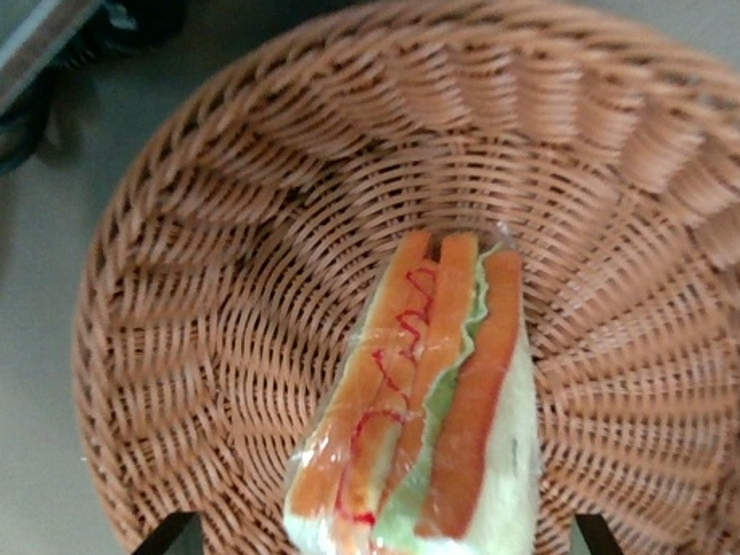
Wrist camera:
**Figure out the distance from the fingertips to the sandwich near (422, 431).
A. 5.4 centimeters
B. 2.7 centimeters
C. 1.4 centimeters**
B.

